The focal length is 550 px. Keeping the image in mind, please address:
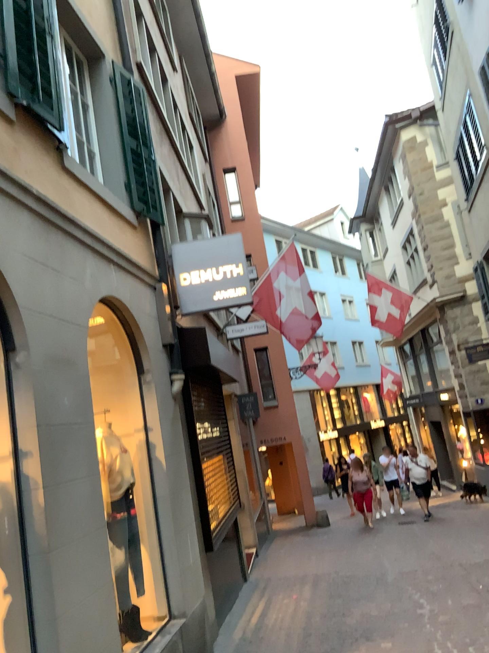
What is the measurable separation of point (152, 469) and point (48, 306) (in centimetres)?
207

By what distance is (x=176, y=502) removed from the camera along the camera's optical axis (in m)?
4.80

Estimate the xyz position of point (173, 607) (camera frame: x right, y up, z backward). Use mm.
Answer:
(-572, -2343, -4449)

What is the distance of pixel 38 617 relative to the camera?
2723 mm

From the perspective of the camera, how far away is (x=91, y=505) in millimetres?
3281

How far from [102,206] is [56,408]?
6.56 feet

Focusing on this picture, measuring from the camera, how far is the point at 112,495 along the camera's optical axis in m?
4.31

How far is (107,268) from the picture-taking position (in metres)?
4.34

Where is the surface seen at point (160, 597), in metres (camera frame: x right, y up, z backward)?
(-0.66, -2.21, -4.36)

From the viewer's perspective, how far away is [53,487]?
292 centimetres

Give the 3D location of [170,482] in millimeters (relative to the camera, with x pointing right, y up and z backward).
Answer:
(-643, -1437, -4828)

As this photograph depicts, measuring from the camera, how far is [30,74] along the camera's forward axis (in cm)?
355

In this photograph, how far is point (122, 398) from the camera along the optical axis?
475 centimetres

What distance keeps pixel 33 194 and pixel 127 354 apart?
187cm

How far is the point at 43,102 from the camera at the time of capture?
3586mm
